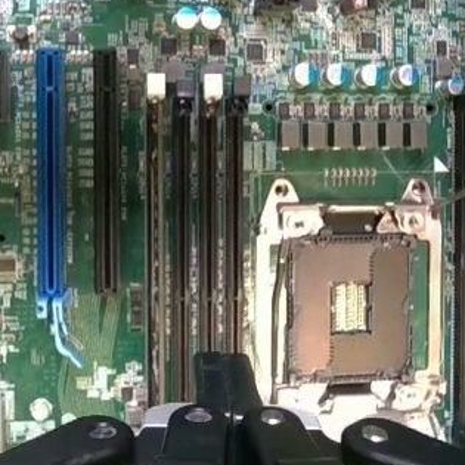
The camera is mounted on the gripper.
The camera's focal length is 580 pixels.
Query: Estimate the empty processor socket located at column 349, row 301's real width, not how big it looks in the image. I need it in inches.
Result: Looks like 2 in.
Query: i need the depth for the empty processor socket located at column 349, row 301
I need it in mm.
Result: Around 229 mm.
